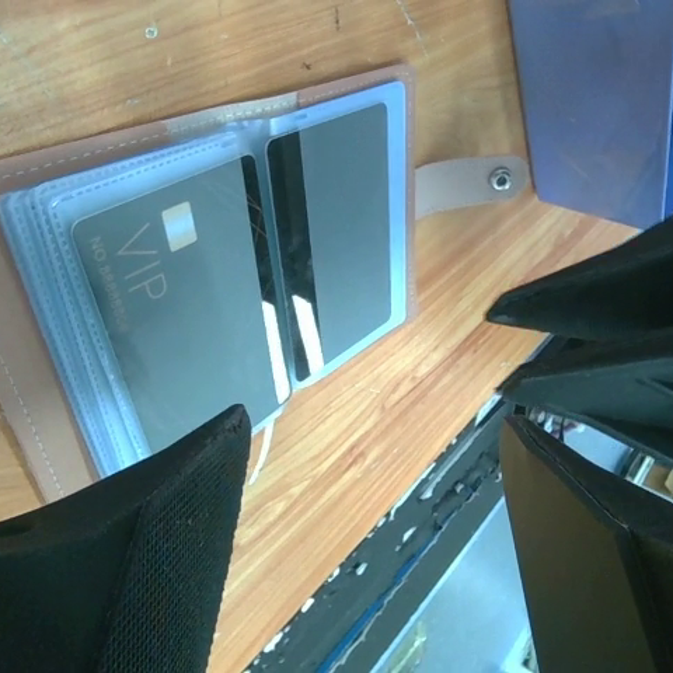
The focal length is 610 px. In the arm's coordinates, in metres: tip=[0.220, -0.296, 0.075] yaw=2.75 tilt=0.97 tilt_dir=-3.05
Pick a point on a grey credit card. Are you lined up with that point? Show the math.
Grey credit card: at (173, 248)
Spot straight below the gripper: (224, 346)
Gap right in the image ≈ -0.014 m
Gap up in the image ≈ 0.036 m
Image right, in the arm's axes = (cos(yaw), sin(yaw)) = (cos(2.75), sin(2.75)) = (-0.924, 0.382)
Image up, in the arm's axes = (-sin(yaw), cos(yaw)) = (-0.382, -0.924)
Move = gap right * image right + gap up * image up = -0.014 * (-0.924, 0.382) + 0.036 * (-0.382, -0.924) = (-0.001, -0.039) m
Target = tip + move = (0.220, -0.296) + (-0.001, -0.039) = (0.219, -0.335) m
Distance to move = sqrt((-0.001)^2 + (-0.039)^2) = 0.039 m
Lined up (within 0.02 m)? 0.039 >= 0.02, so no
